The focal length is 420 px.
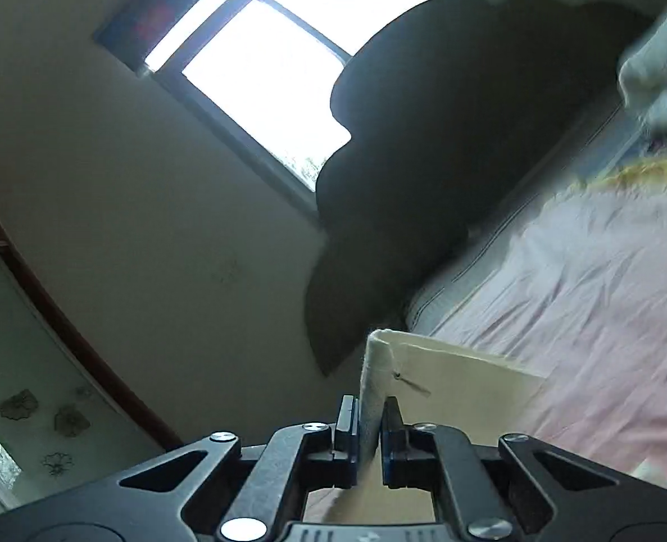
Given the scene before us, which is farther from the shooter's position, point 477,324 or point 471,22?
point 471,22

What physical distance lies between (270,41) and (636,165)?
1561 mm

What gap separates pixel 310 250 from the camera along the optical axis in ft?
5.266

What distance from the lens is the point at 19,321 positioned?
1.568 meters

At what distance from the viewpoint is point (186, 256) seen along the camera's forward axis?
1.676 meters

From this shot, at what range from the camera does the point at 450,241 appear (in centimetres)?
148.8

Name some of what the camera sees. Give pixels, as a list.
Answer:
- bright window (289, 39)
- pants (379, 376)

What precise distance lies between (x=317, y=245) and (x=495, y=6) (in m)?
1.244

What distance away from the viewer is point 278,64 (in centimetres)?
161.7

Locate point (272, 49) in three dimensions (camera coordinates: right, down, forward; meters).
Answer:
(-0.274, -0.951, 1.616)

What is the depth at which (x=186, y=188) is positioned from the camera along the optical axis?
1661mm

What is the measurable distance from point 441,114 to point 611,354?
1341 mm

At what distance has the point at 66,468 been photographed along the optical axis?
119.9cm

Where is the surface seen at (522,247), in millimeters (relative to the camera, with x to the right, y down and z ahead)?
(334, -47, 697)

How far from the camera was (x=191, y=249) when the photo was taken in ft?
5.487

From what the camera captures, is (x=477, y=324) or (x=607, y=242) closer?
(x=607, y=242)

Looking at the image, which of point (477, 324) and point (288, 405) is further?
point (288, 405)

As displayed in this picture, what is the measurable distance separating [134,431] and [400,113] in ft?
5.676
